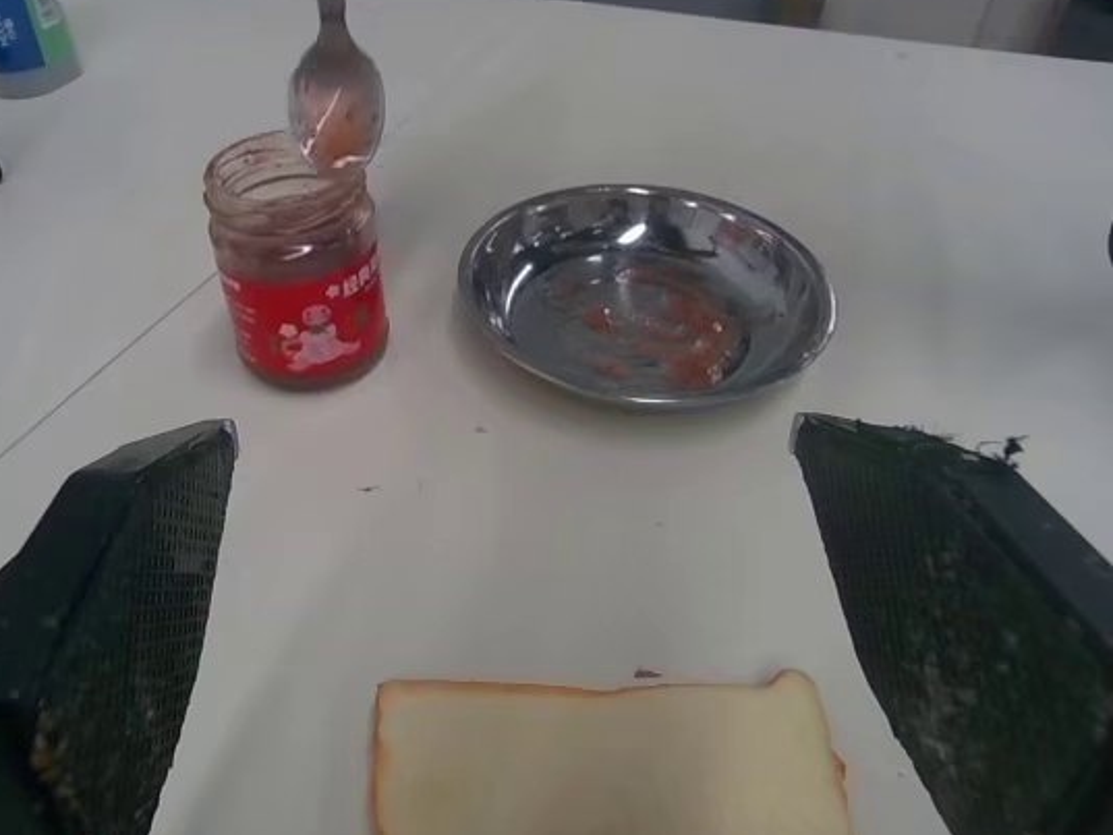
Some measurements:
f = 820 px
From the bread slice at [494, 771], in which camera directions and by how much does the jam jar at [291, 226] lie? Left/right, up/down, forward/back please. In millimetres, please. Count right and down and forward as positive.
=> (-61, -139, 72)
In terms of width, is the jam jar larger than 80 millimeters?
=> no
